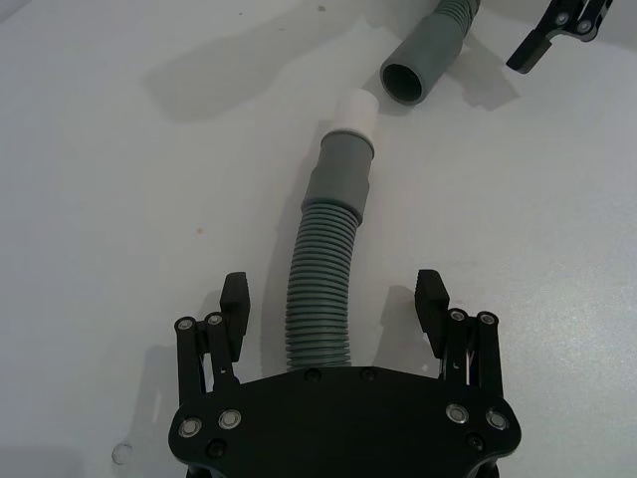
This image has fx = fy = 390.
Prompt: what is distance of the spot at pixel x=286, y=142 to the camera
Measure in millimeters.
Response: Close to 219 millimeters.

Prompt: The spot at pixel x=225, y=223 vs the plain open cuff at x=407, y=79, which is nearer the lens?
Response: The spot at pixel x=225, y=223, it seems.

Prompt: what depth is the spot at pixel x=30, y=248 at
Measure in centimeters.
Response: 18.3 centimeters or so.

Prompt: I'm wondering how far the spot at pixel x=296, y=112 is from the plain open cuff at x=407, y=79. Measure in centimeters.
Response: Straight line: 7.2 centimeters.

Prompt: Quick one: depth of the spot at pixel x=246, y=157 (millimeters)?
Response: Depth: 213 millimeters.

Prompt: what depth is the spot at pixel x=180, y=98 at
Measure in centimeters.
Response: The spot at pixel x=180, y=98 sits about 22.4 centimeters away.

